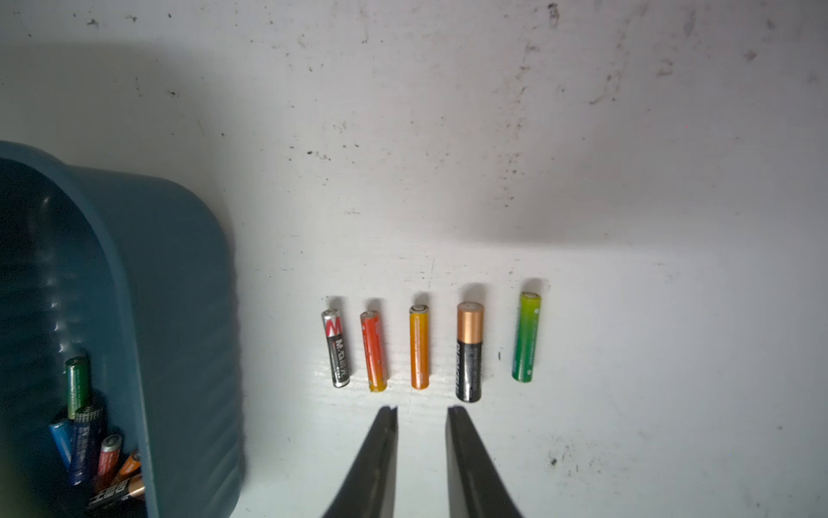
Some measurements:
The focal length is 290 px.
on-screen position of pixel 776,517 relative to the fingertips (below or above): below
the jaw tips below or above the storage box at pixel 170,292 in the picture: below
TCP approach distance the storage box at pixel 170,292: 4.6 centimeters
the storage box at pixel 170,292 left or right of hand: left
